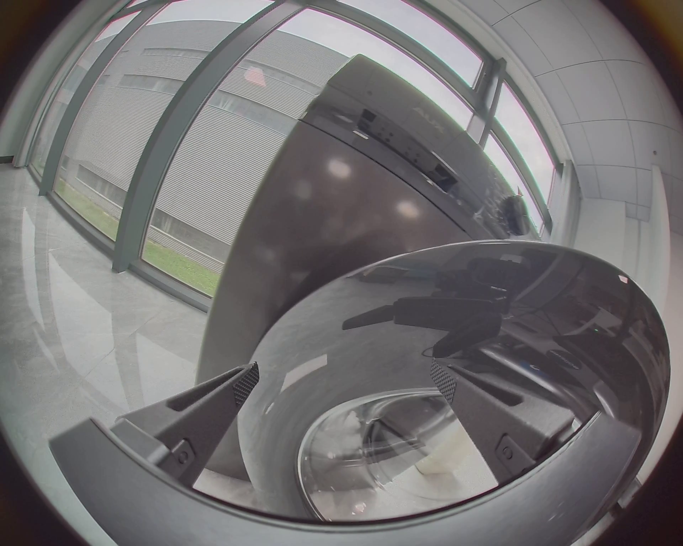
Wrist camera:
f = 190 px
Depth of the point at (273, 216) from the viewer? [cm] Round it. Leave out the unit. 16
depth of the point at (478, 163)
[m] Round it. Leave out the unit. 0.17
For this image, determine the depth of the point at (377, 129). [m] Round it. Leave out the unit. 0.15
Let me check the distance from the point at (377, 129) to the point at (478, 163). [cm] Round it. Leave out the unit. 13
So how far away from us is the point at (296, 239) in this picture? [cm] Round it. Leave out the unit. 17
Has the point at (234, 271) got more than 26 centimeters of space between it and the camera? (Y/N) N
